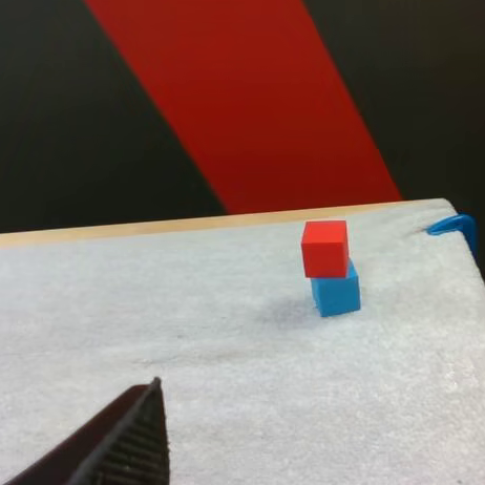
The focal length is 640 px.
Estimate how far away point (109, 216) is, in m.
1.136
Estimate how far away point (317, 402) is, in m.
0.514
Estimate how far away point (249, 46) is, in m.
0.976
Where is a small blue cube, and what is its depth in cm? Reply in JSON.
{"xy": [336, 295], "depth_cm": 60.2}
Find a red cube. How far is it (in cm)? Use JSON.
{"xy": [324, 237], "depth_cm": 58.0}
